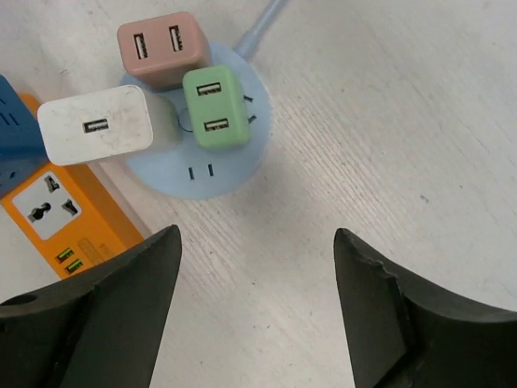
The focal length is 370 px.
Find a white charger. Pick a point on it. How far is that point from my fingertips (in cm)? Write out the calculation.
Where the fingertips would meet: pixel (256, 237), depth ≈ 14.9 cm
White charger: pixel (125, 120), depth ≈ 17.6 cm
Ahead = object depth − fingertip depth = 17.6 − 14.9 = 2.7 cm
Right of the fingertips ≈ -6.4 cm
Down from the fingertips ≈ -5.3 cm
Total distance = √(ahead² + right² + down²) = √(2.7² + (-6.4)² + (-5.3)²) = 8.7 cm
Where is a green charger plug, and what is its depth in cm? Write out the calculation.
Position in the image: (214, 94)
Edge pixels: (208, 68), (225, 148)
Size in the image = √((225 − 208)² + (148 − 68)²) = 82 px
Actual size ≈ 4.1 cm
Depth = focal length × actual size ÷ size in the image = 370 × 4.1 ÷ 82 = 18.5 cm
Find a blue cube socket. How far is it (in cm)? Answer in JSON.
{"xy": [8, 152], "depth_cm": 19.0}
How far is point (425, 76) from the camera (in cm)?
25.3
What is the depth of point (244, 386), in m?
0.28
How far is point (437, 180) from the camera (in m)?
0.26
